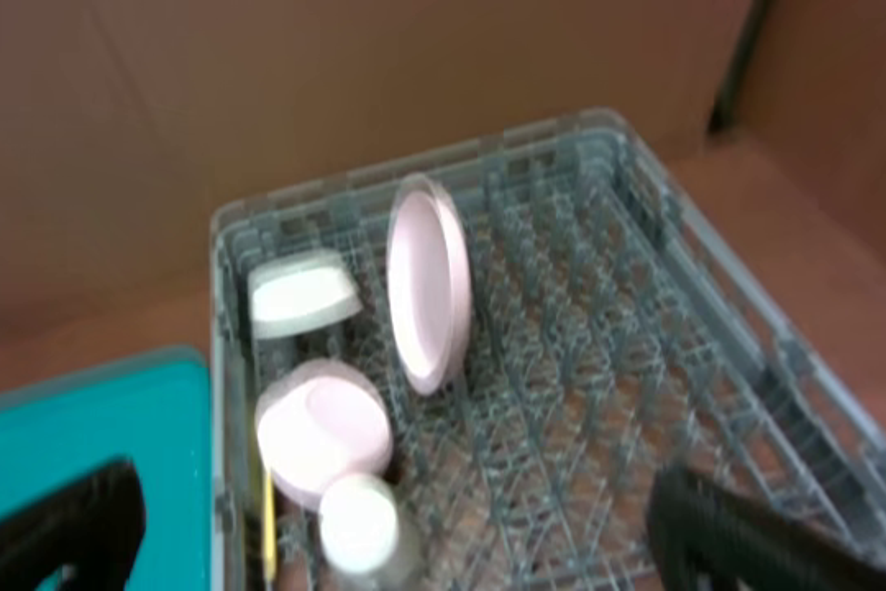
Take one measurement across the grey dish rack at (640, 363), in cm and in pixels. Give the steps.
Physical size ≈ 51.2 cm
Opposite edges: (212, 352), (809, 348)
Size in the image = √((809 - 212)² + (352 - 348)²) = 597 px
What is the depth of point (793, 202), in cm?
62.4
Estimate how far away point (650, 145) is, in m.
0.70
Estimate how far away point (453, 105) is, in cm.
59.8
